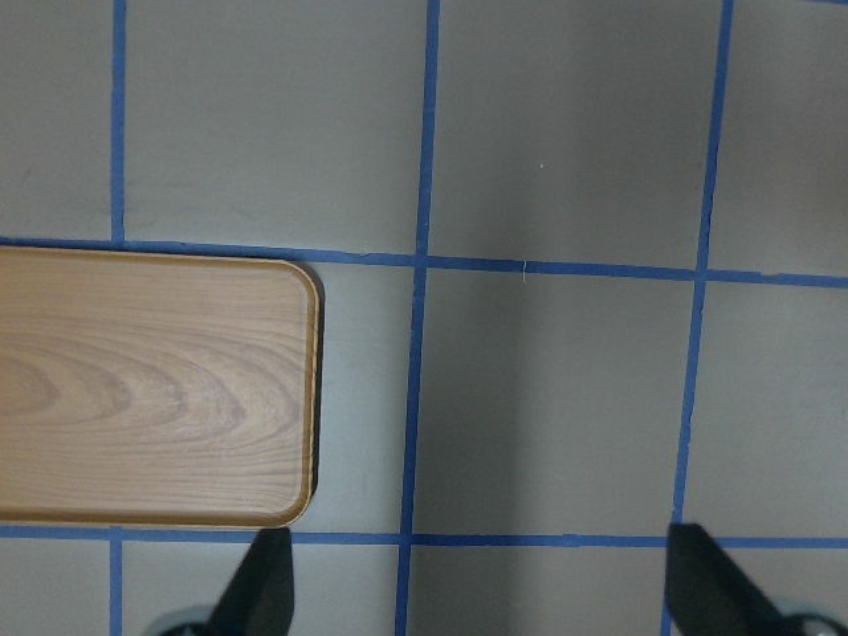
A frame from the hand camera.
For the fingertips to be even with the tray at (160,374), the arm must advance 340 mm.
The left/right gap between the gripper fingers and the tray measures 231 mm left.
